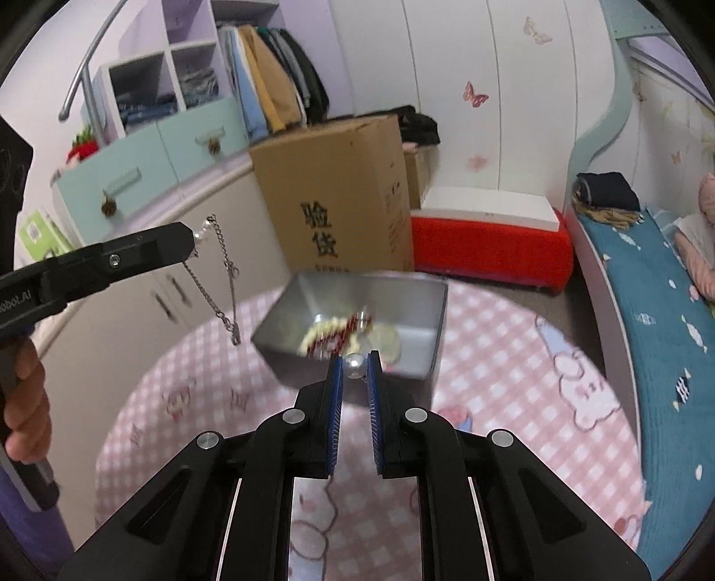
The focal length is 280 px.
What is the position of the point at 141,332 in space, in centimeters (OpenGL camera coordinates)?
(-59.3, -9.8, -60.7)

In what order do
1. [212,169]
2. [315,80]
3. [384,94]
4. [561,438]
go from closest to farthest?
[561,438], [212,169], [315,80], [384,94]

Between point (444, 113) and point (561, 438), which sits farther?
point (444, 113)

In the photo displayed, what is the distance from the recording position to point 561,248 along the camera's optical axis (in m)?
0.934

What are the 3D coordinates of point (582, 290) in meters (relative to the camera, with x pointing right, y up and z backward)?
(1.221, 0.039, -1.094)

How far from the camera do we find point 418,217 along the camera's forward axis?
1.175 m

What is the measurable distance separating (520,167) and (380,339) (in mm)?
1358

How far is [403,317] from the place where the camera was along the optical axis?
0.266m

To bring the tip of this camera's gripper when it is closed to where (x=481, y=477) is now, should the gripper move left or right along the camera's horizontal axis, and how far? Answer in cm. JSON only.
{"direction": "right", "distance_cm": 3.6}

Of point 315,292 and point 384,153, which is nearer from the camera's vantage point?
point 315,292

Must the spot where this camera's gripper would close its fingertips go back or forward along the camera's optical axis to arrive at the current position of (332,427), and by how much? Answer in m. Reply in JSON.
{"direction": "back", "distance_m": 0.052}

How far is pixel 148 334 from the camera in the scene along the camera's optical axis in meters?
0.629

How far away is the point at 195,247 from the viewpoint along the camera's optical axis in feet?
0.378

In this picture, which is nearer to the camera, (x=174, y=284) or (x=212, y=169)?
(x=174, y=284)

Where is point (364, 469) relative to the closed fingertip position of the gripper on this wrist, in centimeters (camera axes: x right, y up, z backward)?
(0.8, -9.4, -5.3)

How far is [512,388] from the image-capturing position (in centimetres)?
20.2

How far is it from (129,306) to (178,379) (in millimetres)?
489

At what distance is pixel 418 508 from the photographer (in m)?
0.150

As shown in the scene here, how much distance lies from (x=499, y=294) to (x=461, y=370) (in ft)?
3.835

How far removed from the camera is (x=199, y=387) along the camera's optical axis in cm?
26.7

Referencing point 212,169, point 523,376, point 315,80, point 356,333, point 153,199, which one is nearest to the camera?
point 523,376

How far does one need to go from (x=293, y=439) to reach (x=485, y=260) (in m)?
1.266

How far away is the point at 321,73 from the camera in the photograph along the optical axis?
1.055m

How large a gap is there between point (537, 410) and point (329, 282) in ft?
0.741

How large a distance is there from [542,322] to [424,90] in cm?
130.8

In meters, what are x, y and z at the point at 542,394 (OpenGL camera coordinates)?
(0.165, -0.084, -0.187)

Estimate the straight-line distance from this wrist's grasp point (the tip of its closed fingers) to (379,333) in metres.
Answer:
0.145
